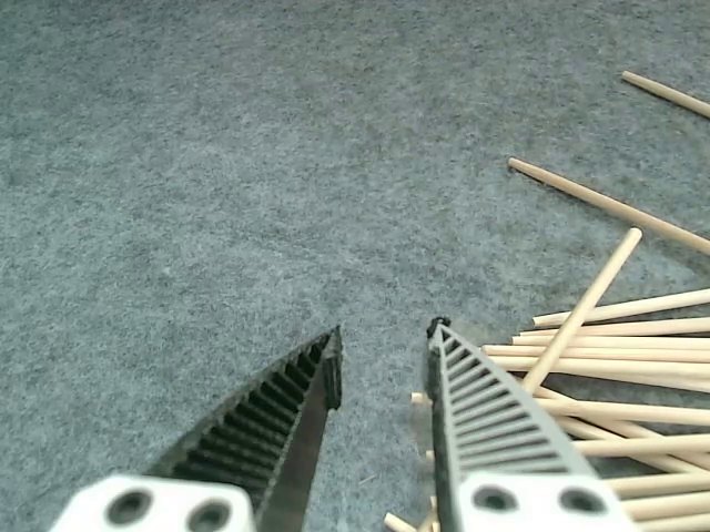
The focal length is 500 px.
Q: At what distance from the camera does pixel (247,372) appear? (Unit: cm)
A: 20.1 centimetres.
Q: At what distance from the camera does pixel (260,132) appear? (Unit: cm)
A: 27.1 centimetres.
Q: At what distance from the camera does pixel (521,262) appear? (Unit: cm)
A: 22.6 centimetres.
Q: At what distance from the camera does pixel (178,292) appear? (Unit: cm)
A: 22.0 centimetres.
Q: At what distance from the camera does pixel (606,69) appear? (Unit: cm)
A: 29.2 centimetres.
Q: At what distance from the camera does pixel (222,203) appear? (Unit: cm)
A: 24.5 centimetres.
